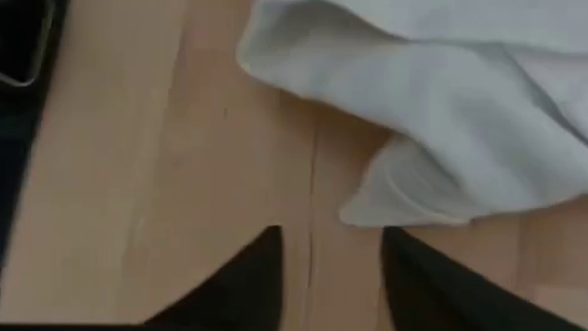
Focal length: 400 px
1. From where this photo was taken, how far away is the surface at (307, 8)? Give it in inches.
~5 in
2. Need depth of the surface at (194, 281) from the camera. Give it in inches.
~6 in
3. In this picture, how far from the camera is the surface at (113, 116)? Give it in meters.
~0.17 m
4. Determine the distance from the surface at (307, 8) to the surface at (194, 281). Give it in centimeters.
~10 cm
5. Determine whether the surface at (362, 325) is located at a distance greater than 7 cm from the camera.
Yes
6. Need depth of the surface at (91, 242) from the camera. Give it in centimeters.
~16 cm
